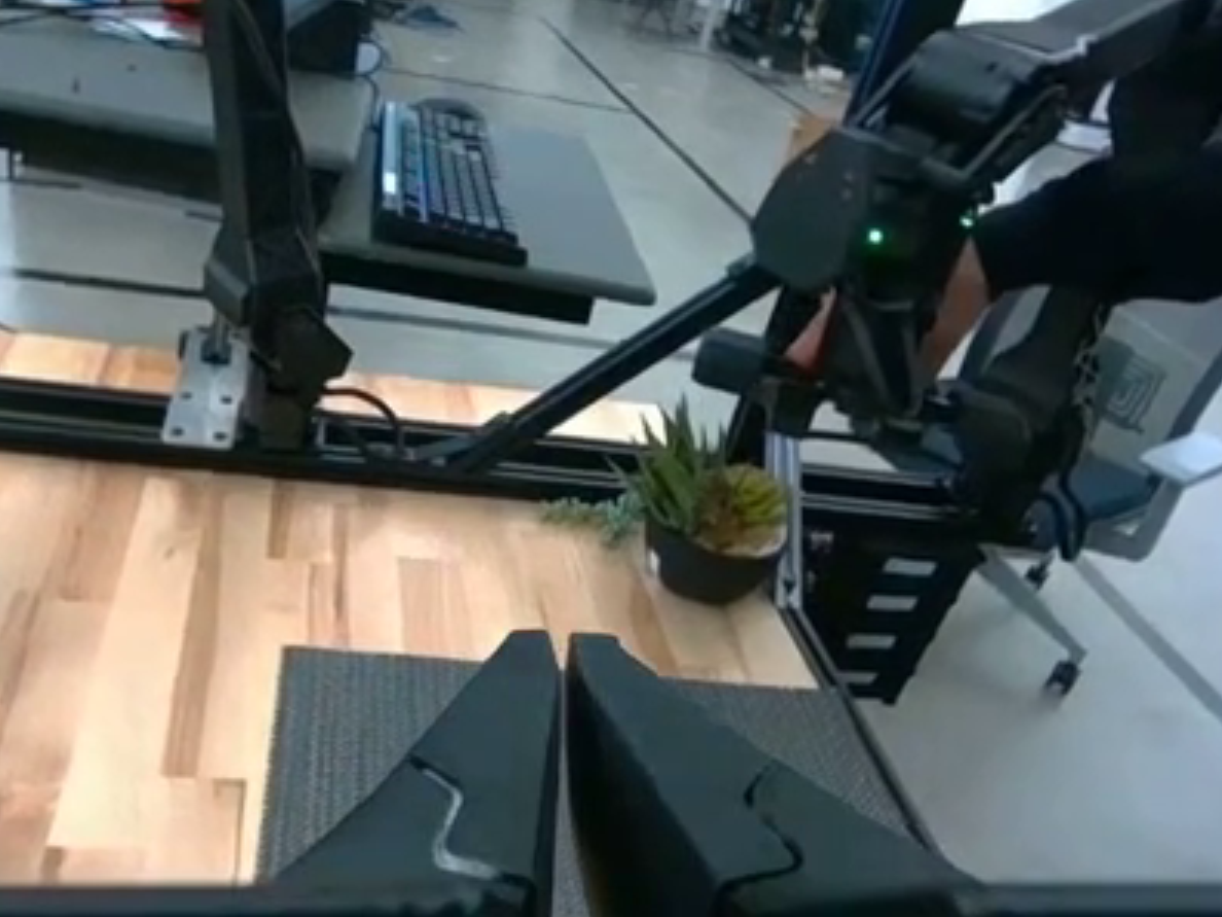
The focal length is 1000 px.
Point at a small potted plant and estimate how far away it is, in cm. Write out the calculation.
Location: (711, 501)
Edges: (640, 465), (767, 573)
Apparent size = sqrt((767 - 640)^2 + (573 - 465)^2) = 167 px
Actual size: about 11.3 cm
Depth = focal length * actual size / apparent size = 1000 * 11.3 / 167 = 67.7 cm
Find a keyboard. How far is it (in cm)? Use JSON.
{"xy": [442, 211], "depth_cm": 103.2}
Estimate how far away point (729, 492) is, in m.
0.685
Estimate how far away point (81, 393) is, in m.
0.750
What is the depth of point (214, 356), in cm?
81.3
